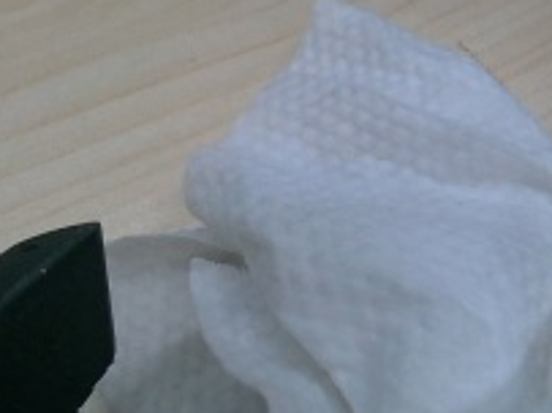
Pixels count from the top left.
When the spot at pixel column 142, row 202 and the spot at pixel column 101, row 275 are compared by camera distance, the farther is the spot at pixel column 142, row 202.
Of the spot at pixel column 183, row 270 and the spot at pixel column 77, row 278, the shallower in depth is the spot at pixel column 77, row 278.
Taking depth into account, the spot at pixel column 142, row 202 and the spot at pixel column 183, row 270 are 19mm apart.
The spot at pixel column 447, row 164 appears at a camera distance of 106mm.
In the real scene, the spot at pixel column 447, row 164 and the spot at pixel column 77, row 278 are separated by 65mm, point to point.
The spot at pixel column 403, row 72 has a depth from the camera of 124mm.
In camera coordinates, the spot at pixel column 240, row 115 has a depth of 136mm.
